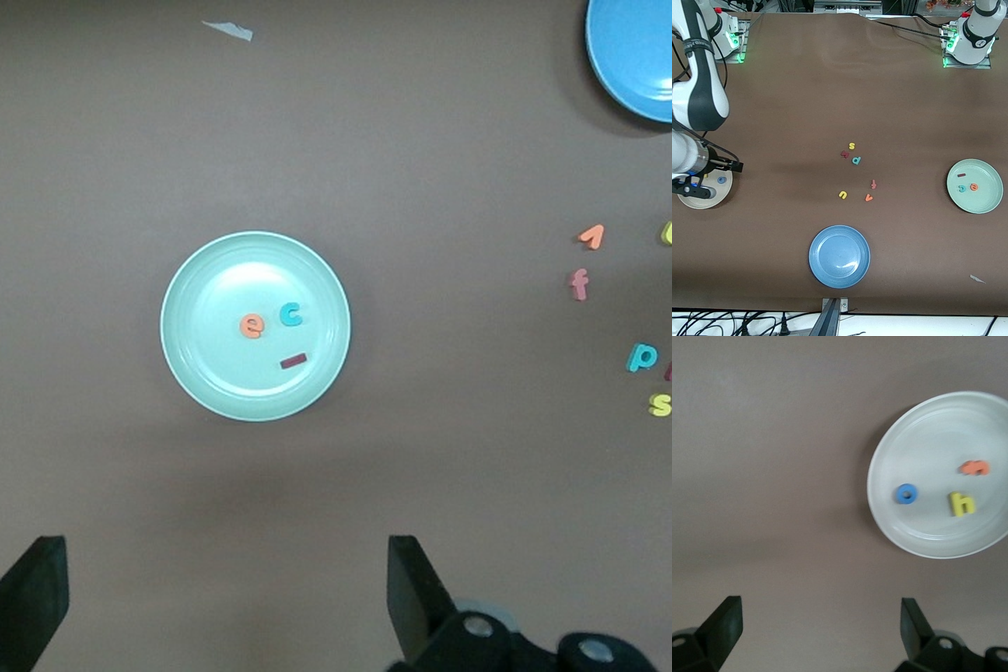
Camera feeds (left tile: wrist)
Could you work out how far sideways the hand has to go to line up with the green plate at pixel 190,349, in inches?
Best guess: 2.7 inches to the left.
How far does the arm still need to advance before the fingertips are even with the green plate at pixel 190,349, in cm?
Something like 41.6 centimetres.
